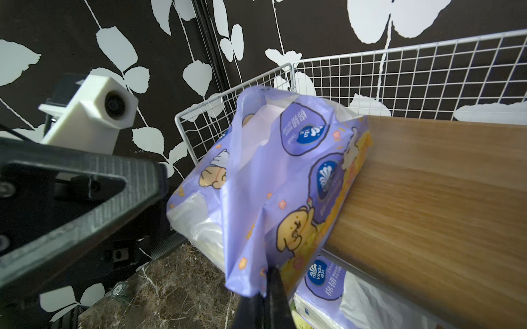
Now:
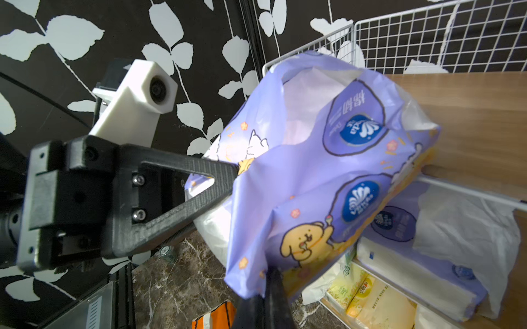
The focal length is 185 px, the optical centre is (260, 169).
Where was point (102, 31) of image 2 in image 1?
[38, 55]
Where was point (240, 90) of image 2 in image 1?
[205, 112]
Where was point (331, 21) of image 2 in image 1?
[283, 53]
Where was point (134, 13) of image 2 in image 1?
[77, 37]
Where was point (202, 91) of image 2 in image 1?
[161, 114]
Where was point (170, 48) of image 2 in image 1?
[122, 72]
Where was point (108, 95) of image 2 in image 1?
moved
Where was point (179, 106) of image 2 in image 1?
[134, 131]
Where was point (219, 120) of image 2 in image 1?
[182, 143]
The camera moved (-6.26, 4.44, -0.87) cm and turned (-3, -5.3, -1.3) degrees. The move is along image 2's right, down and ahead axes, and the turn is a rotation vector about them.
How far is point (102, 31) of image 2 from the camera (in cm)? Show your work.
Same point in image 1: (38, 55)
Lens distortion: small, but non-square pixels can throw off triangulation
Depth by eye ≈ 44.4 cm
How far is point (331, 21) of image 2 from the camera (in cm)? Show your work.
Same point in image 1: (283, 53)
Lens distortion: small, but non-square pixels can throw off triangulation
Depth by eye ≈ 42.2 cm
